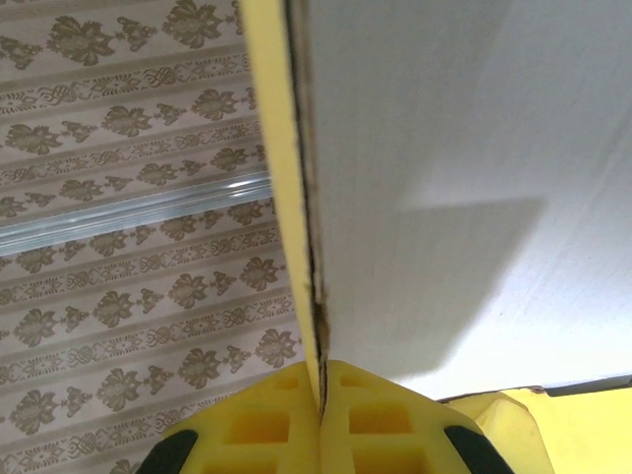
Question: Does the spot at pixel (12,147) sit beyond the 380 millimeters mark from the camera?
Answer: yes

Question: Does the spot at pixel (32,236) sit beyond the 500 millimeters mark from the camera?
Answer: yes

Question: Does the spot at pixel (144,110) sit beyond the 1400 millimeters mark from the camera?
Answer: no

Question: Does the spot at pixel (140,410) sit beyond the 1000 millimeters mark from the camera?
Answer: no

